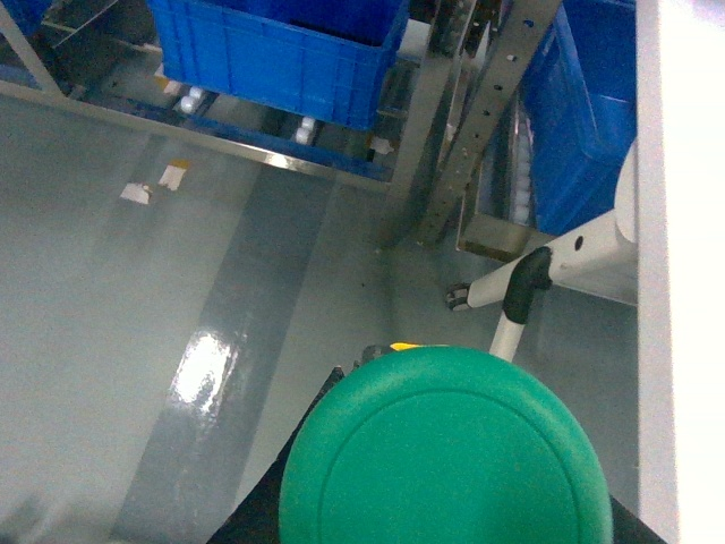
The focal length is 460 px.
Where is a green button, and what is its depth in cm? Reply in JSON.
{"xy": [444, 455], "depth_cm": 6.1}
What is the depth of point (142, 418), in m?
0.862
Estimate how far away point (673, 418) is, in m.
0.224
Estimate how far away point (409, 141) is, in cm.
72.8
